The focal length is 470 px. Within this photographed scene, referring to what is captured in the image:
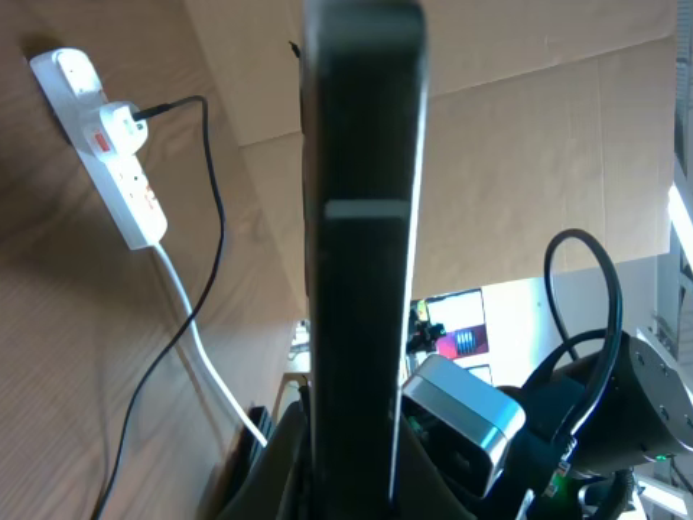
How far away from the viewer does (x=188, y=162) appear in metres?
0.693

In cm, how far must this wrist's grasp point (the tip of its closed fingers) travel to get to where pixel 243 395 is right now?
65.7

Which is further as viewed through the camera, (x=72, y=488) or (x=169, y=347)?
(x=169, y=347)

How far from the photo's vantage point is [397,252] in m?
0.056

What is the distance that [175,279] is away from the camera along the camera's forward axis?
1.905 ft

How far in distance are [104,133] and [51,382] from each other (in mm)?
225

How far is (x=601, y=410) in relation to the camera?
0.224 m

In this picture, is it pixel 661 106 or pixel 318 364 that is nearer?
pixel 318 364

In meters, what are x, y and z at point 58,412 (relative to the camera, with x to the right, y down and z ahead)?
(-0.236, 0.125, 0.387)

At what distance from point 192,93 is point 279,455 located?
30.79 inches

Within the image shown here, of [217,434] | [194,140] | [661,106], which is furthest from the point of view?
[661,106]

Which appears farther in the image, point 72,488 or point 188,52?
point 188,52

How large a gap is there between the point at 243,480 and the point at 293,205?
916mm

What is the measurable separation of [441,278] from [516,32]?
0.476 metres

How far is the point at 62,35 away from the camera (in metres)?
0.483

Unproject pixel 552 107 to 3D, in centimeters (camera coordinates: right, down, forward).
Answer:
(36.4, -27.0, 81.9)

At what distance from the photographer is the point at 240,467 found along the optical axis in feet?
2.156

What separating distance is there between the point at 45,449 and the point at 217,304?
338 mm

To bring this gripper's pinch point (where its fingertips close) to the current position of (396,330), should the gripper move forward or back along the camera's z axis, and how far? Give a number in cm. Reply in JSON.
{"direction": "back", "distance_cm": 3.5}

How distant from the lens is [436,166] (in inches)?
34.53

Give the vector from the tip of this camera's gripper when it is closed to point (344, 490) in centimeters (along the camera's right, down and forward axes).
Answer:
(-0.2, 0.2, -2.3)

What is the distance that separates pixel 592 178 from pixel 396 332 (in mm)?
942

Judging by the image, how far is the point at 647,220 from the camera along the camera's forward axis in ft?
2.943

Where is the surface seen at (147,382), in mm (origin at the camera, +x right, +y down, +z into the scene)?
(-213, 131, 505)

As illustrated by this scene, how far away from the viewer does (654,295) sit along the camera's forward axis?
3.559 metres

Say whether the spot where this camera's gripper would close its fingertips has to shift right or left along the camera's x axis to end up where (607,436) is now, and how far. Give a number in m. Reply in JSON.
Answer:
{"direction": "right", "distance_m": 0.124}

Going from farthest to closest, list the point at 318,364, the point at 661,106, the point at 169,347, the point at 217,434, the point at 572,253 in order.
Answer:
the point at 572,253 → the point at 661,106 → the point at 217,434 → the point at 169,347 → the point at 318,364
